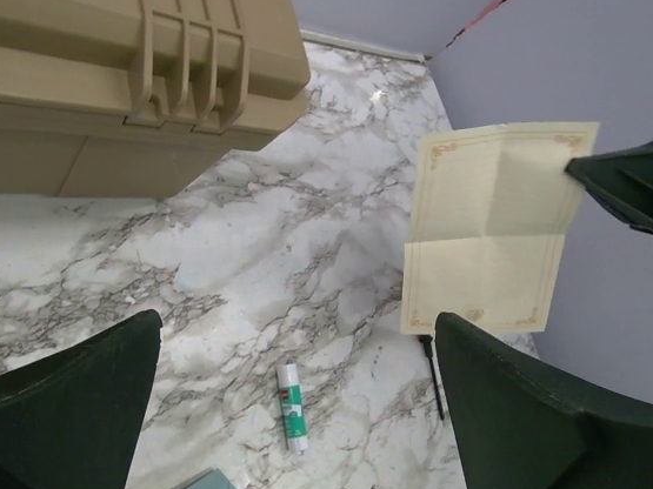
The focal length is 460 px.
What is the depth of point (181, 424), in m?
0.388
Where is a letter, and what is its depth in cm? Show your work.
Location: (492, 230)
Opposite edges: (411, 214), (565, 238)
Size in the image = sqrt((565 - 411)^2 + (238 - 214)^2) = 156 px
Physical size: about 14.1 cm
Depth = focal length * physical size / size in the image = 460 * 14.1 / 156 = 41.6 cm
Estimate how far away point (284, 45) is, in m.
0.278
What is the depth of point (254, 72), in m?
0.266
